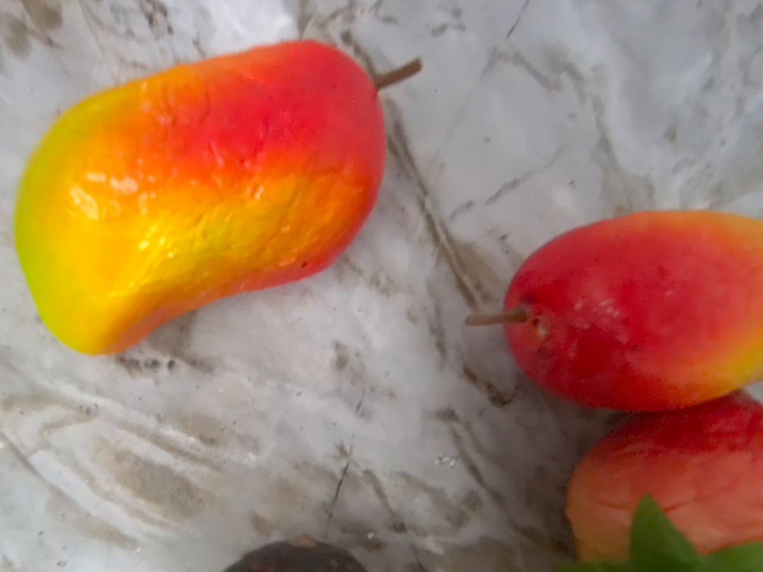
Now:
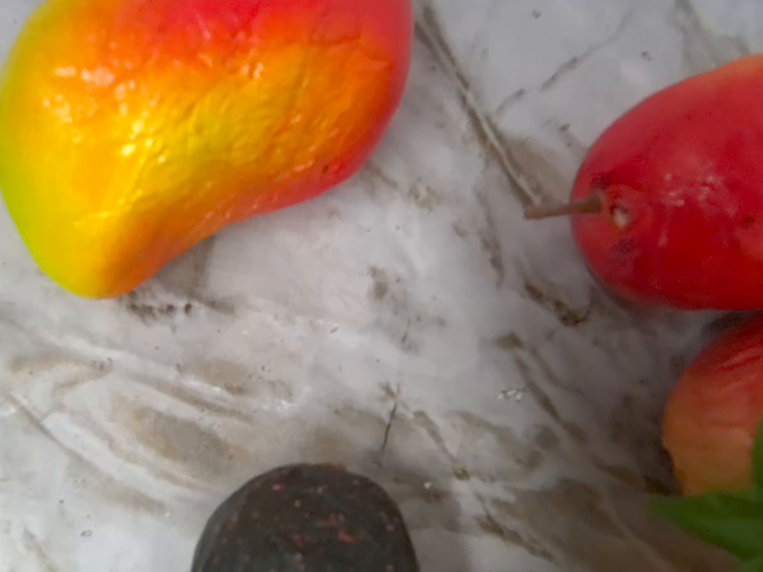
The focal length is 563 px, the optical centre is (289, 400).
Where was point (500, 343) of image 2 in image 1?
[439, 416]
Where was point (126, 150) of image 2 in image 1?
[142, 245]
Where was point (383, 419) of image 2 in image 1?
[335, 475]
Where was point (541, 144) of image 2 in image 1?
[484, 250]
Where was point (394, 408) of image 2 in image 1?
[346, 466]
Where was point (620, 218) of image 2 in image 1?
[541, 330]
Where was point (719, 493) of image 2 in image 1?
[605, 562]
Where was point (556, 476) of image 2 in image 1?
[478, 534]
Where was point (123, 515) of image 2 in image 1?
[97, 548]
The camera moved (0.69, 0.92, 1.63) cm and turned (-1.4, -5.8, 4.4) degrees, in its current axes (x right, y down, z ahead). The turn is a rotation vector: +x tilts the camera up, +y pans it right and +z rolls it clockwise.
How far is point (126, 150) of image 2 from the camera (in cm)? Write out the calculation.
Same point in image 1: (142, 245)
Lens distortion: small, but non-square pixels can throw off triangulation
Depth by eye: about 8.8 cm
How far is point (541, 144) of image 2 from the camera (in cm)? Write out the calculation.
Same point in image 1: (484, 250)
Lens distortion: small, but non-square pixels can throw off triangulation
Depth by eye: about 13.4 cm
